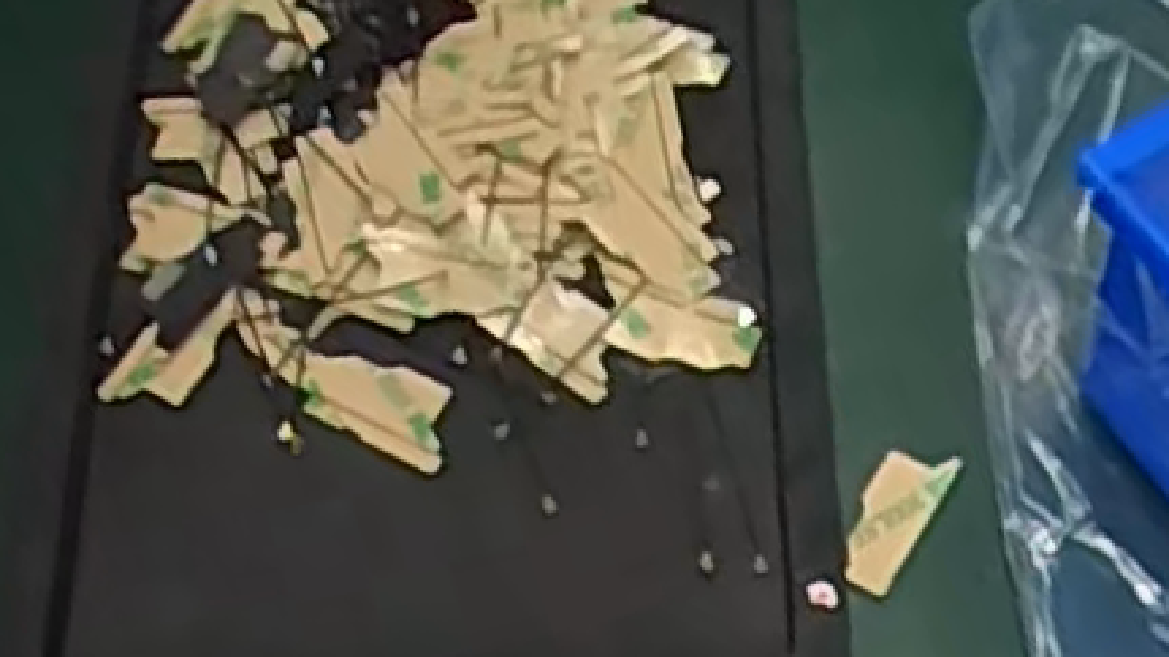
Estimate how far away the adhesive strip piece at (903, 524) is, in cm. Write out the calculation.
Endpoints: (953, 457), (870, 597)
True span ≈ 3.3 cm
Apparent span = √((953 − 870)² + (597 − 457)²) = 163 px
Focal length ≈ 1660 px
Depth = focal length × true span / apparent span = 1660 × 3.3 / 163 = 33.6 cm
